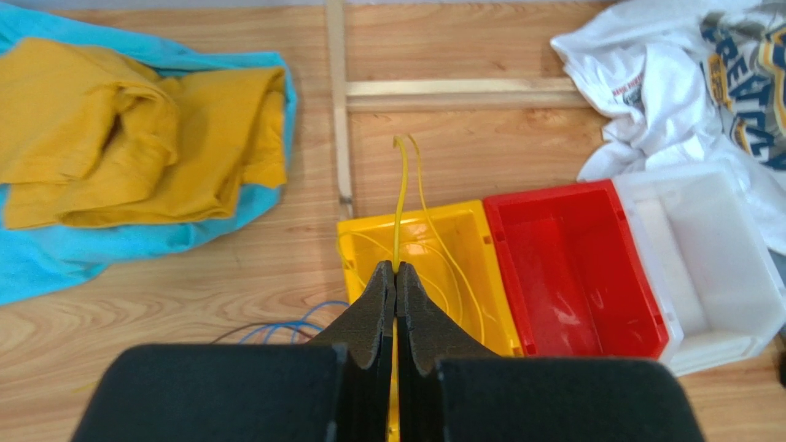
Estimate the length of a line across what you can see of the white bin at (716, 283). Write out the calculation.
Actual size: about 18.3 cm
Opposite edges: (681, 166), (732, 361)
Size in the image = sqrt((732 - 681)^2 + (361 - 166)^2) = 202 px
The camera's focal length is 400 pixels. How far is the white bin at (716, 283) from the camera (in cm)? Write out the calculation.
Distance = focal length * actual size / size in the image = 400 * 18.3 / 202 = 36.2 cm
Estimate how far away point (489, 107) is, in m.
0.43
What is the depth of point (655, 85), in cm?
38.5
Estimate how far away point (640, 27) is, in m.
0.40
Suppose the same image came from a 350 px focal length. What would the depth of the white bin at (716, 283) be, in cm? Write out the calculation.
Distance = focal length * actual size / size in the image = 350 * 18.3 / 202 = 31.7 cm
